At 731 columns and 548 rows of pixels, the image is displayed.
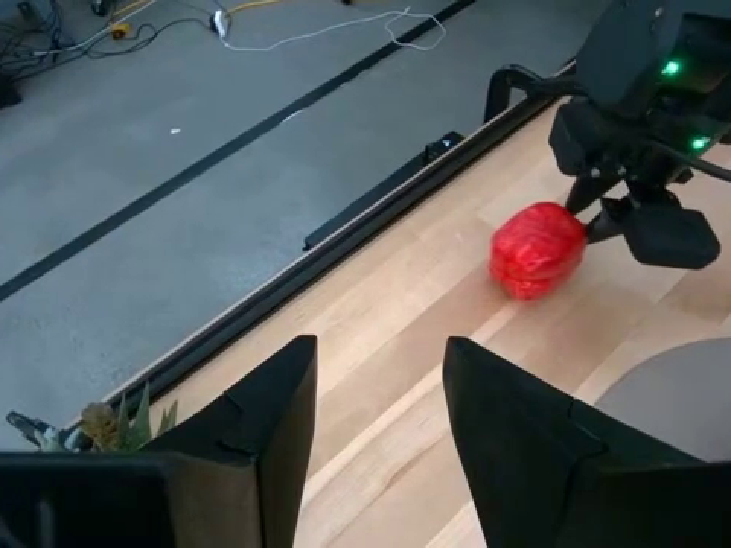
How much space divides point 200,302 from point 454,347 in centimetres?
154.6

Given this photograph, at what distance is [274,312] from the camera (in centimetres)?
50.9

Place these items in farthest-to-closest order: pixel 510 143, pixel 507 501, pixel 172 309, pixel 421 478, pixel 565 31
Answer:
pixel 565 31, pixel 172 309, pixel 510 143, pixel 421 478, pixel 507 501

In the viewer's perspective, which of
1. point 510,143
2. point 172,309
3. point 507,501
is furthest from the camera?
point 172,309

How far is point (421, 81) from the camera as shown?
2173mm

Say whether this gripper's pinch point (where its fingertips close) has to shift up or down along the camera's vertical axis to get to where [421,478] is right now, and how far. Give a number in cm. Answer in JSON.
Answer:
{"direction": "down", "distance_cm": 14.9}

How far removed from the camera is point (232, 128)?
2.068 meters

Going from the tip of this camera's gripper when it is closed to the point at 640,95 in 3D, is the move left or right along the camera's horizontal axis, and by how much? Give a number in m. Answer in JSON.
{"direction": "right", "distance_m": 0.168}

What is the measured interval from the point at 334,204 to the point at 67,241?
99.1cm

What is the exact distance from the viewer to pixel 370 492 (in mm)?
402

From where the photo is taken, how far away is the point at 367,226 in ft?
1.844

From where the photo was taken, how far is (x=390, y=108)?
207.0 centimetres

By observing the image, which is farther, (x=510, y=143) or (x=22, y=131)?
(x=22, y=131)

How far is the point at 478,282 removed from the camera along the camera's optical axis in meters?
0.517

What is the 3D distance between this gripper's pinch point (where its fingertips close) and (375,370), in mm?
362

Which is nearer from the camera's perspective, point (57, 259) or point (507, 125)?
point (507, 125)

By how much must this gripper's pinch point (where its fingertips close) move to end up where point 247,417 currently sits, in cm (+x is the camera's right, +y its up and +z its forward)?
(-2.0, 0.0, -4.3)

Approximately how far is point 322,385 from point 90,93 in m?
2.470

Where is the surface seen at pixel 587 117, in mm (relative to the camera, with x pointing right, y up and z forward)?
(162, 114, 371)

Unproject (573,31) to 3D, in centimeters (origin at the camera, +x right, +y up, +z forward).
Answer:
(95.7, 112.3, 233.2)

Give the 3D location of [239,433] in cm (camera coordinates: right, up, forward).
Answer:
(-1.6, -2.1, 6.3)

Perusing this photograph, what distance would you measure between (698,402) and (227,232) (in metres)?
1.520

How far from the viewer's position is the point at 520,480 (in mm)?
73

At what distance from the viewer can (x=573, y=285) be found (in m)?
0.507

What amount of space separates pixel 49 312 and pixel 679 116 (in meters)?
1.771

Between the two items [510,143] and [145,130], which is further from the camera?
[145,130]

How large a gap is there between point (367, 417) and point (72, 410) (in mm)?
1266
